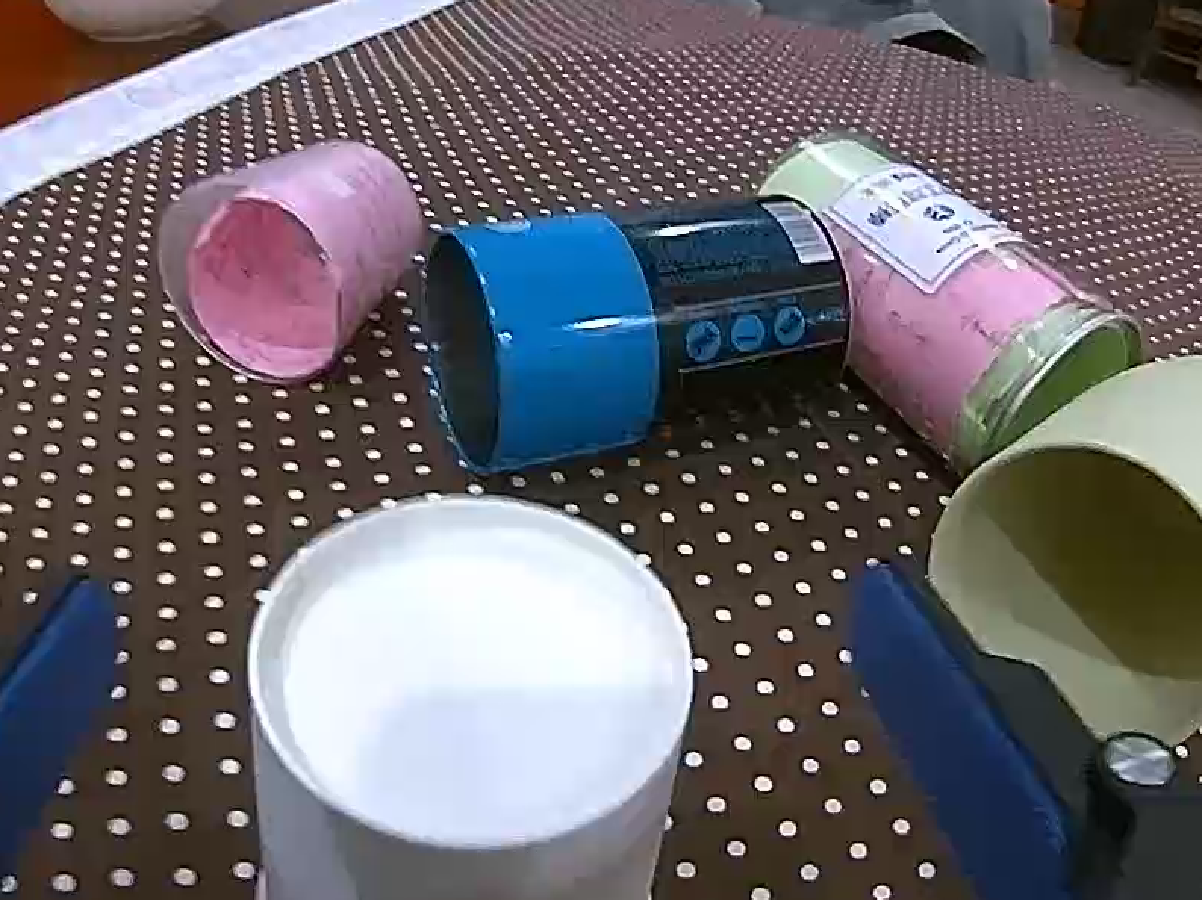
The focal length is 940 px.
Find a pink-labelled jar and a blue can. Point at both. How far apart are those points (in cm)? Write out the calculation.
Pink-labelled jar: at (963, 301), depth ≈ 23.4 cm
Blue can: at (615, 332), depth ≈ 22.5 cm
Offset in the image plane ≈ 10.1 cm
Depth offset = 23.4 - 22.5 = 0.9 cm
Total distance = √(offset in the image plane² + depth offset²) = √(10.1² + 0.9²) = 10.1 cm
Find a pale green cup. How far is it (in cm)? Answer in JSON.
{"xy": [1122, 551], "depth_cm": 21.2}
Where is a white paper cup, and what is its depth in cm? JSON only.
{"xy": [471, 800], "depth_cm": 8.8}
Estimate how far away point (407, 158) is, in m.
0.44
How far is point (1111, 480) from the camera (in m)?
0.22
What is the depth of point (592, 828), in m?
0.09
